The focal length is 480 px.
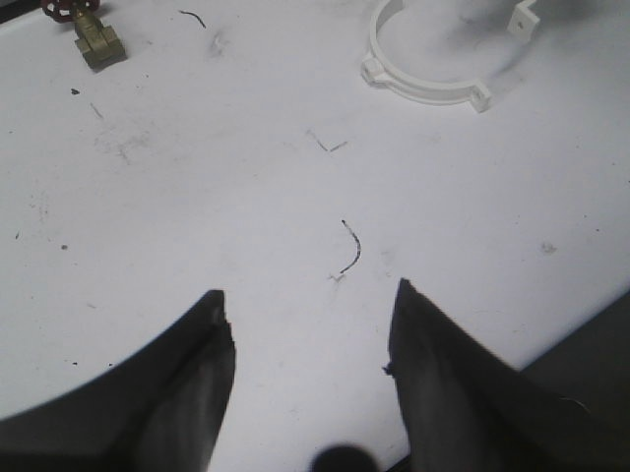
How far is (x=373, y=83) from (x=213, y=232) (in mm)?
185

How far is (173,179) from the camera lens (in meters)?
0.379

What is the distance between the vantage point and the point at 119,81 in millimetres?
421

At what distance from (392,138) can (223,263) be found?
0.549 ft

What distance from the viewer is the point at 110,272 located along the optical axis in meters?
0.347

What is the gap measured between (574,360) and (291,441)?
0.620 feet

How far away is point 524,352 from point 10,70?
1.549 feet

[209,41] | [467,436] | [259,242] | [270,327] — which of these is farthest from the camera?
[209,41]

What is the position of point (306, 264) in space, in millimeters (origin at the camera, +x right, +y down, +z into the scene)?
(-7, 36, 348)

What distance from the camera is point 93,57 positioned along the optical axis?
0.414m

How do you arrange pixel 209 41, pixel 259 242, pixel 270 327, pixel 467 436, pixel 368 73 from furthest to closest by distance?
pixel 209 41, pixel 368 73, pixel 259 242, pixel 270 327, pixel 467 436

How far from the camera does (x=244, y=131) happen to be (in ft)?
1.306

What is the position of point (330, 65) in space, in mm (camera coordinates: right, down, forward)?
(13, -131, 426)

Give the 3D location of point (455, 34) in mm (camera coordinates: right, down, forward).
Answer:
(126, -162, 438)

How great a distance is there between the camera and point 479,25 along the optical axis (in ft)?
1.453

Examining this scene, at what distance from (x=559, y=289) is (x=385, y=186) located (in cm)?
14.1

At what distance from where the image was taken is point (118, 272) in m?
0.347

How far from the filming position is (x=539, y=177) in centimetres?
37.5

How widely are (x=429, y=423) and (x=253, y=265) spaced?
0.263 metres

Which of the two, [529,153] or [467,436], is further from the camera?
[529,153]

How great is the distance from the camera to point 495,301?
0.334 m

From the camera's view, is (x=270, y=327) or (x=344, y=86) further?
(x=344, y=86)
